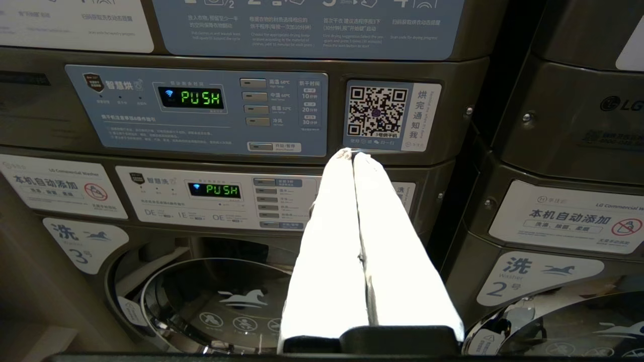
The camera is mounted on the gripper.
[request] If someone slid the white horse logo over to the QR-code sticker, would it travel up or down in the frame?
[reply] up
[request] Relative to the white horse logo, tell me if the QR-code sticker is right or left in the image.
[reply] right
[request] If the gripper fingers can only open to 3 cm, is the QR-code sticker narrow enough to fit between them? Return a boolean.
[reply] False
